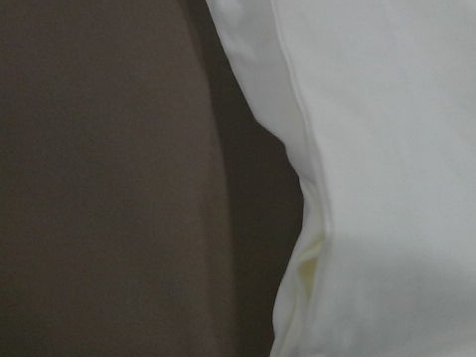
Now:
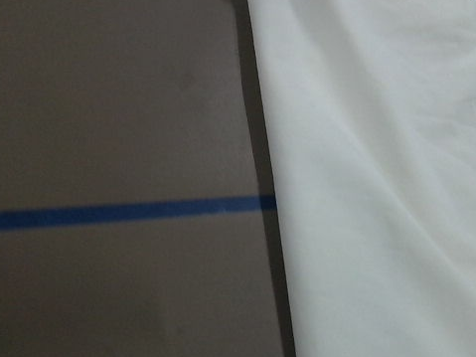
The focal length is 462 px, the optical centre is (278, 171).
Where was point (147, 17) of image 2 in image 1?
out of view
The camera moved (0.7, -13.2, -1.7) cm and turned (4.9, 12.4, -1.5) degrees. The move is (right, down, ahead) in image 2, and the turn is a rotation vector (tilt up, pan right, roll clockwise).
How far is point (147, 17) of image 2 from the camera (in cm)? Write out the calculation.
Same point in image 1: out of view, so can't triangulate
Estimated depth ~ 29.9 cm
